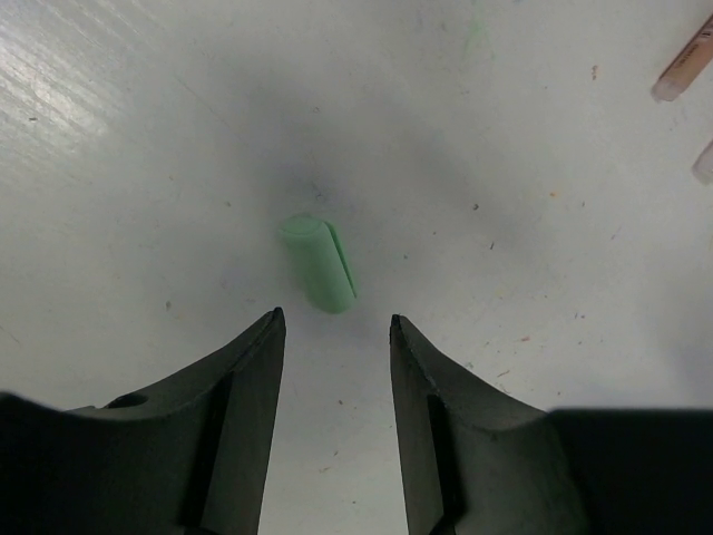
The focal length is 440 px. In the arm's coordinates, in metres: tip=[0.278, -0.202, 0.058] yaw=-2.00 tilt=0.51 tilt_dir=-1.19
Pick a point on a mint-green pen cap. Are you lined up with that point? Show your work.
Mint-green pen cap: at (318, 262)
Going straight down, the gripper lands at: (312, 277)
Offset right in the picture ~ 0.002 m
Offset up in the picture ~ 0.007 m
Picture right, in the arm's axes = (cos(yaw), sin(yaw)) = (cos(-2.00), sin(-2.00)) = (-0.416, -0.909)
Picture up, in the arm's axes = (-sin(yaw), cos(yaw)) = (0.909, -0.416)
Move = offset right * picture right + offset up * picture up = 0.002 * (-0.416, -0.909) + 0.007 * (0.909, -0.416) = (0.006, -0.005) m
Goal = tip + move = (0.278, -0.202) + (0.006, -0.005) = (0.284, -0.207) m
Length of the move = sqrt(0.006**2 + (-0.005)**2) = 0.008 m
Lined up (within 0.02 m)? 0.008 < 0.02, so yes
